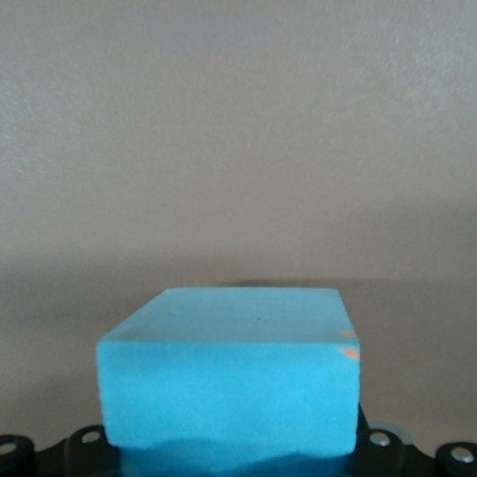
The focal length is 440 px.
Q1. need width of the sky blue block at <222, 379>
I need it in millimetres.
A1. 57 millimeters.

